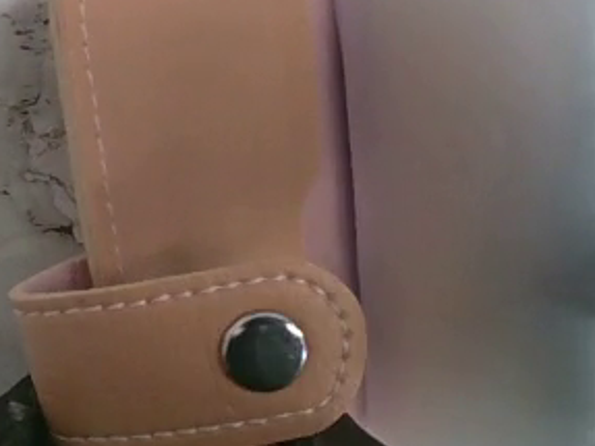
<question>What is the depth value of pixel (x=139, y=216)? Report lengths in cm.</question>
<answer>12.1 centimeters.</answer>
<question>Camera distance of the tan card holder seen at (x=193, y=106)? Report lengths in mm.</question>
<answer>125 millimeters.</answer>
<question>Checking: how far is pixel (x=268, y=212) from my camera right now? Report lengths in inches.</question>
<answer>5.2 inches.</answer>
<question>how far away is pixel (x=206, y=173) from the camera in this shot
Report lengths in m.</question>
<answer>0.126 meters.</answer>
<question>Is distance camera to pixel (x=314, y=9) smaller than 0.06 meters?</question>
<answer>No.</answer>
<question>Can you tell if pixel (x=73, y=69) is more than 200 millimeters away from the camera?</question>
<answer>No.</answer>
